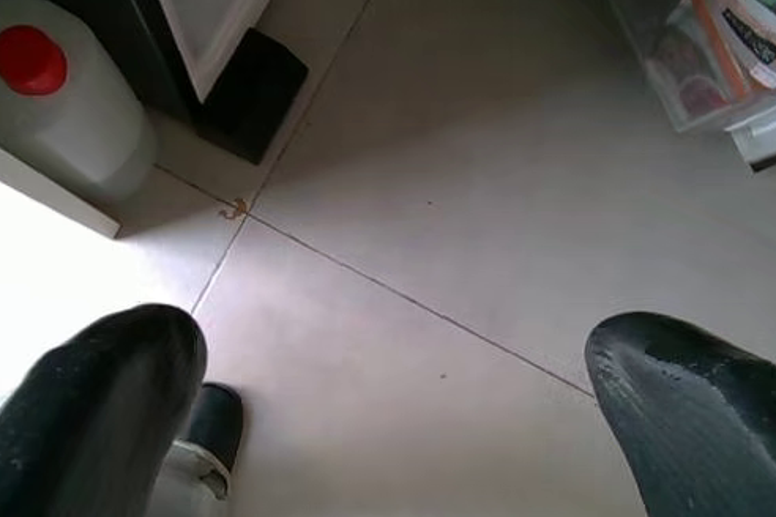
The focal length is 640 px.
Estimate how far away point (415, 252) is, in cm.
63.3
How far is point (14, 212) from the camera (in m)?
0.613
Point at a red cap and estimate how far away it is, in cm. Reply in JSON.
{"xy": [29, 59], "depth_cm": 40.2}
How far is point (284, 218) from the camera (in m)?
0.630
